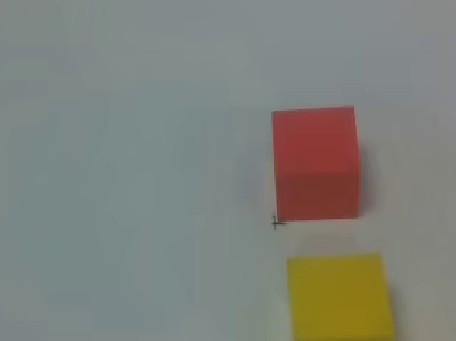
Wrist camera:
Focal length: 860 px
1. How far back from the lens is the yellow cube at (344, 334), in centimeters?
about 35.3 cm
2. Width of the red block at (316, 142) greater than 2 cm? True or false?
true
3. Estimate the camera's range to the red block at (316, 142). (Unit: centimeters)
about 41.4 cm
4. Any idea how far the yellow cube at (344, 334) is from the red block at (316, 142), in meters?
about 0.102 m
